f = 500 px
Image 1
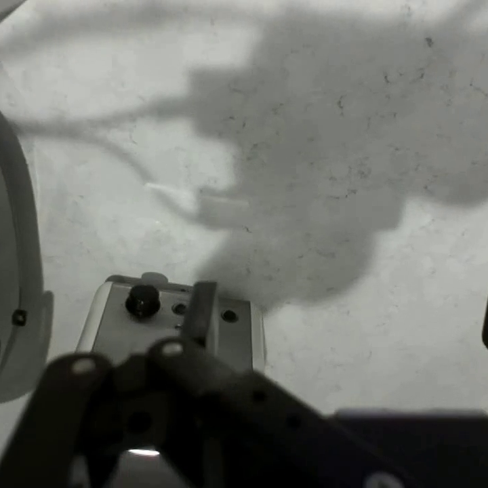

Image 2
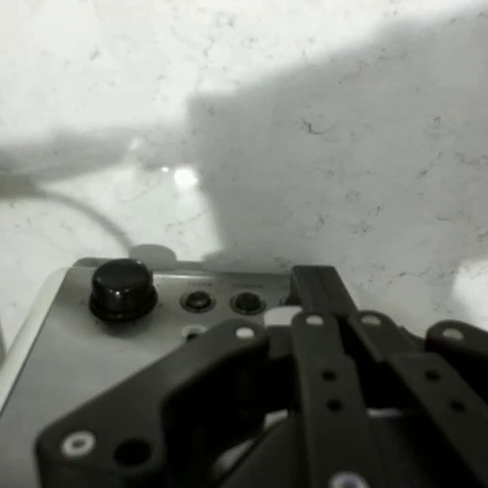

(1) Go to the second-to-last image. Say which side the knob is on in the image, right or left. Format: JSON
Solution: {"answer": "left"}
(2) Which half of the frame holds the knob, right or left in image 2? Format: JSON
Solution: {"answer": "left"}
